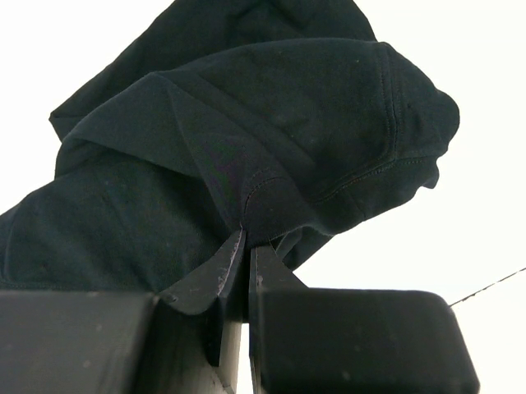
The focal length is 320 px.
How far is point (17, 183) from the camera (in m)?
0.268
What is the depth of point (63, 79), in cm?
25.9
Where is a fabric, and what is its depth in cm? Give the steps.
Pixel: (265, 118)
Edges: (62, 146), (447, 146)
Size in the image = 447 - 62 = 385 px
Actual size ~ 26.6 cm
Depth = focal length * actual size / size in the image = 320 * 26.6 / 385 = 22.1 cm
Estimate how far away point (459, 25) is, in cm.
31.1
